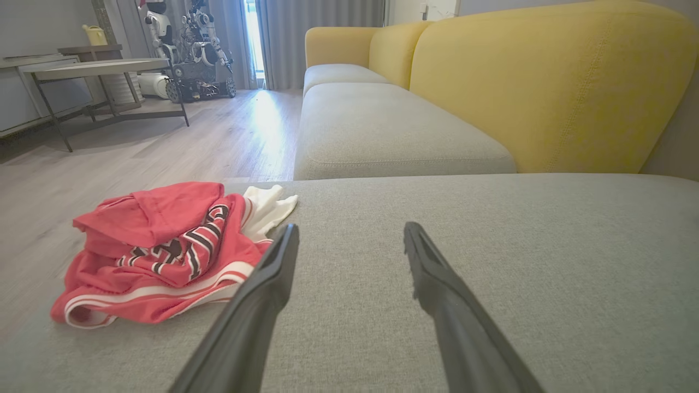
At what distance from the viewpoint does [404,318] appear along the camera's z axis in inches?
8.66

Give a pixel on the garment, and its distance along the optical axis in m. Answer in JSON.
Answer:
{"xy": [158, 251], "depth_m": 0.240}

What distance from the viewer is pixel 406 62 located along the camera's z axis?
1575 mm

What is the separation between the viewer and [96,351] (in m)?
0.199

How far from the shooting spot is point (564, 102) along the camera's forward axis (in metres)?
0.583

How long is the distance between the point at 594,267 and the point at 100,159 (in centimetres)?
209.2

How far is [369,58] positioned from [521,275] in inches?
109.47

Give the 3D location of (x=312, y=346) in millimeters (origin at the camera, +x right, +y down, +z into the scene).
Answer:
(-29, 106, 201)

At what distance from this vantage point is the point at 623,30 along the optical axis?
493 millimetres

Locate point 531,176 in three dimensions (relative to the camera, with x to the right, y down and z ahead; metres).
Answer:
(0.324, -0.058, 0.467)

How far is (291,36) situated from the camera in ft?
10.624

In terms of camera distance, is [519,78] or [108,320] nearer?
[108,320]

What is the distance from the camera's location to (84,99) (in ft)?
6.513

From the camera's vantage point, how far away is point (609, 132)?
1.924 feet

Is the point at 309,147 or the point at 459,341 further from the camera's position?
the point at 309,147

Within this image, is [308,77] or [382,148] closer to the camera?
[382,148]

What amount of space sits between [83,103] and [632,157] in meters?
3.163

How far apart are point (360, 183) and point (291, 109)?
7.633ft
